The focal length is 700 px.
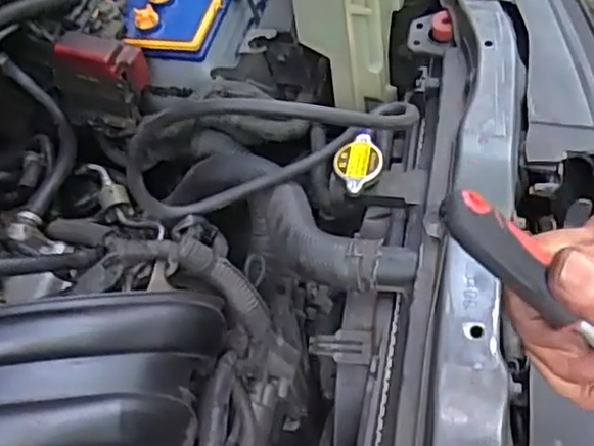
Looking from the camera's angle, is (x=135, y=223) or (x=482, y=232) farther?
(x=135, y=223)

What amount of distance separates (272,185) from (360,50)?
172mm

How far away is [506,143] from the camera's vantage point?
56.9 cm

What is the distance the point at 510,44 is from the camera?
2.044ft

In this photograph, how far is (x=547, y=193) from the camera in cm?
57.1

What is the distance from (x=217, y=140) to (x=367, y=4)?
0.706ft

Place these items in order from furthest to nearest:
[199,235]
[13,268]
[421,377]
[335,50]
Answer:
[335,50]
[199,235]
[13,268]
[421,377]

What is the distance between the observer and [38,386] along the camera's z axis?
524 mm

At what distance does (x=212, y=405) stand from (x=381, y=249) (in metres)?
0.214

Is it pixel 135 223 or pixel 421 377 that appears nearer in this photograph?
pixel 421 377

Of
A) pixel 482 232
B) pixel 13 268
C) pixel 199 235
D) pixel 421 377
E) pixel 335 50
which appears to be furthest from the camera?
pixel 335 50

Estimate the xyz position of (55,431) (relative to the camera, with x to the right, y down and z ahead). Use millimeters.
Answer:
(-158, 138, 509)

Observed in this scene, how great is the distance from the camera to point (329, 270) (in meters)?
0.595

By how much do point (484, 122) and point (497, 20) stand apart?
13.5 centimetres

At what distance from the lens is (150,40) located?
26.80 inches

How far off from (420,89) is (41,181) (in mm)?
373

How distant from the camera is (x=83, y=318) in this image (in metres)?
0.547

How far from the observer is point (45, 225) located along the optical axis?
2.146ft

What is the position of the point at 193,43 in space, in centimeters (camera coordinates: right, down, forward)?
(-9.6, -17.1, 67.9)

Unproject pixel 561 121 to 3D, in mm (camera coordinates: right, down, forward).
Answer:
(230, -88, 581)

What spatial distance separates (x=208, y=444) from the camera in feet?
2.146

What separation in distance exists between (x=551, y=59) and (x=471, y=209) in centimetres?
46.4
